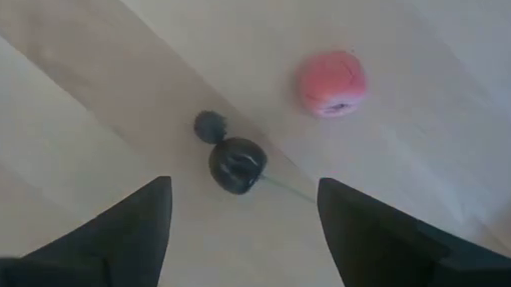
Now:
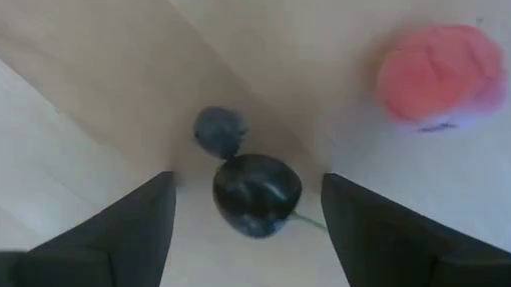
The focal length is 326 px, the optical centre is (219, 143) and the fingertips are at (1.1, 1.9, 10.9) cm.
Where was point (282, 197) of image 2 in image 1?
[255, 164]
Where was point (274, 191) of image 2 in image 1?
[251, 160]
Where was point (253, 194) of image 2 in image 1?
[237, 163]
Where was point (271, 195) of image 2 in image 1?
[249, 163]
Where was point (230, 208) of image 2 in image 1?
[222, 174]
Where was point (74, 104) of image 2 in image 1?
[113, 116]
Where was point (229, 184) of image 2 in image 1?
[220, 159]
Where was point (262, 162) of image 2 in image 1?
[241, 142]
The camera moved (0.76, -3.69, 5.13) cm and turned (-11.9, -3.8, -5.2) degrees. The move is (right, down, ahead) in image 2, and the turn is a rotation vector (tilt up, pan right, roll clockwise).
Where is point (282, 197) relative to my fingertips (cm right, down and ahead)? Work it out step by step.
Match in image 1: (255, 164)
Lens distortion: small
Corrected for the turn = (255, 164) rotated by (11.9, 3.8, 5.2) degrees = (278, 100)
Disparity in y = 100 - 197 = -97 px
Pixels from centre = 100 - 143 = -43 px
Depth = (focal length · move down - pixels from centre · move ahead) / disparity = (326 · (-3.69) - (-43) · 5.13) / (-97) = (-1202.94 - (-220.59)) / (-97) = -982.35 / (-97) = 10.1 cm
Right of the camera = (x - centre x) · depth / focal length = (282 - 219) · 10.1 / 326 = 2.0 cm
Down from the camera = (y - centre y) · depth / focal length = (197 - 143) · 10.1 / 326 = 1.7 cm
From the fingertips = (right, down, depth) - fingertips = (2.0, 1.7, 10.1) - (1.1, 1.9, 10.9) = (0.9, -0.2, -0.8) cm
If I closed now, would that point be between the fingertips? yes
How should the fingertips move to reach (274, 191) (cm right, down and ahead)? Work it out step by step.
Match in image 1: (251, 160)
Lens distortion: small
Corrected for the turn = (251, 160) rotated by (11.9, 3.8, 5.2) degrees = (275, 96)
Disparity in y = 96 - 191 = -95 px
Pixels from centre = 96 - 143 = -47 px
Depth = (focal length · move down - pixels from centre · move ahead) / disparity = (326 · (-3.69) - (-47) · 5.13) / (-95) = (-1202.94 - (-241.11)) / (-95) = -961.83 / (-95) = 10.1 cm
Right of the camera = (x - centre x) · depth / focal length = (274 - 219) · 10.1 / 326 = 1.7 cm
Down from the camera = (y - centre y) · depth / focal length = (191 - 143) · 10.1 / 326 = 1.5 cm
From the fingertips = (right, down, depth) - fingertips = (1.7, 1.5, 10.1) - (1.1, 1.9, 10.9) = (0.6, -0.4, -0.8) cm
If I closed now, would that point be between the fingertips? yes
